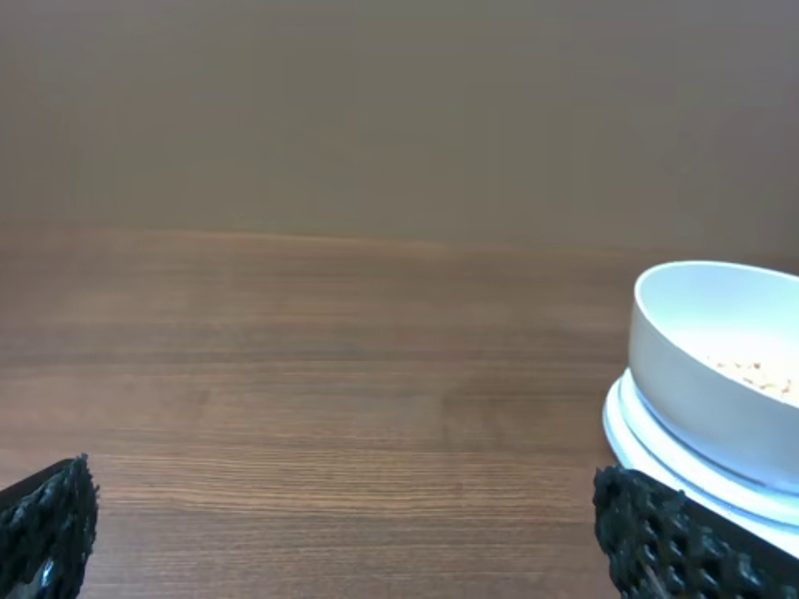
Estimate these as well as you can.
Tell me whether the white bowl located at (x=721, y=310) is left or right of the end effector. -> Right.
From the fingertips, how far forward (along the gripper axis) is the white bowl located at (x=721, y=310)? Measure in m. -> 0.257 meters.
